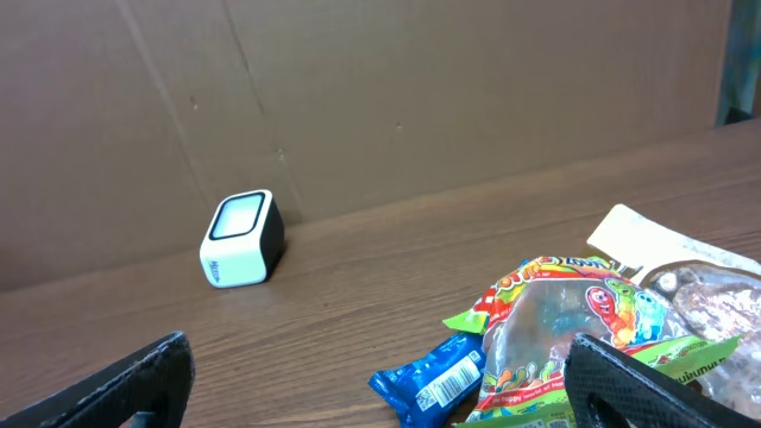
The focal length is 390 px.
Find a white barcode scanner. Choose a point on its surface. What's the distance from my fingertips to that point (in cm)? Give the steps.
Where the fingertips would meet: at (376, 354), depth ≈ 9.5 cm
White barcode scanner: at (244, 239), depth ≈ 49.9 cm
Forward = object depth - fingertip depth = 49.9 - 9.5 = 40.4 cm
Right of the fingertips ≈ -17.1 cm
Down from the fingertips ≈ 0.0 cm
Straight-line distance = sqrt(forward^2 + right^2 + down^2) = sqrt(40.4^2 + (-17.1)^2 + 0.0^2) = 43.9 cm
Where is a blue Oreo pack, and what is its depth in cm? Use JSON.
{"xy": [423, 388], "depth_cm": 25.9}
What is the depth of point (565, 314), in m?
0.239
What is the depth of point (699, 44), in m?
0.542
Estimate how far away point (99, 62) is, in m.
0.560
